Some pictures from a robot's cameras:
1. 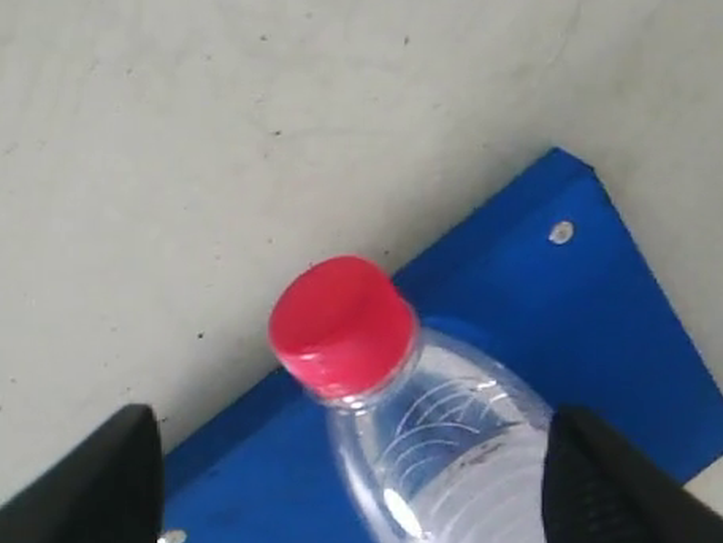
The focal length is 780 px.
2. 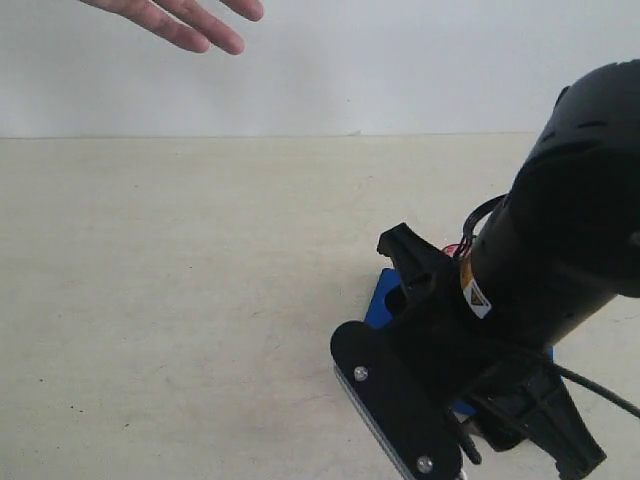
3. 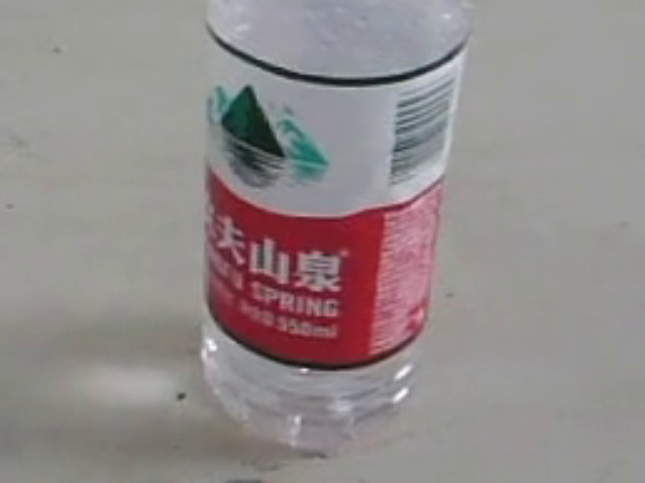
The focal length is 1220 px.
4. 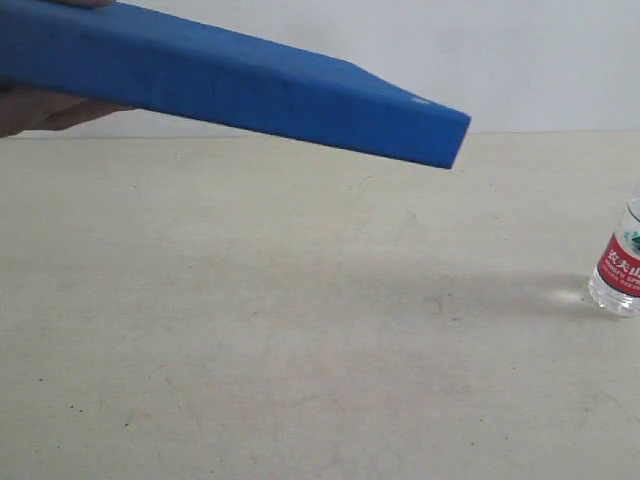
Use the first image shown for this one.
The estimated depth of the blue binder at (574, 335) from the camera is 25.8 cm.
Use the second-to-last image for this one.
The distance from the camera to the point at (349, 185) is 29.4 cm.
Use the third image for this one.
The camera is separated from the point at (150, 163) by 47.3 cm.
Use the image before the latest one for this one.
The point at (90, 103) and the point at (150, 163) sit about 5.2 cm from each other.
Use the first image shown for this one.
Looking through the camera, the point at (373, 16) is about 21.9 cm away.
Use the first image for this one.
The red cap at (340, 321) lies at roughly 17.7 cm from the camera.
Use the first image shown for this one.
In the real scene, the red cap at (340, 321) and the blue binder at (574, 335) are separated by 11.1 cm, point to point.
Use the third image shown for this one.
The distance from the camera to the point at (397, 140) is 28.9 cm.
